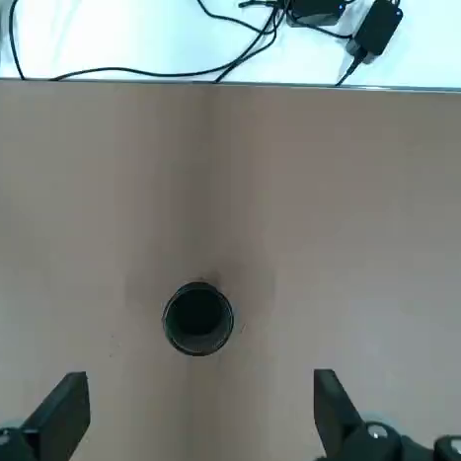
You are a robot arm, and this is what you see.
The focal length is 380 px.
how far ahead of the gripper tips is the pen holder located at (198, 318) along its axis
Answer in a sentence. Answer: The pen holder located at (198, 318) lies ahead of the gripper tips, along the gripper axis, by 38.8 cm.
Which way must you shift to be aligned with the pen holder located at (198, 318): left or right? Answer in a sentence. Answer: The side of the gripper that the pen holder located at (198, 318) is on is the left.
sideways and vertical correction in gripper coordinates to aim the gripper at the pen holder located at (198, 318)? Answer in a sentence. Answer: To line the gripper up with the pen holder located at (198, 318) in its own frame, it should move 3.1 cm to the left and 10.6 cm down.
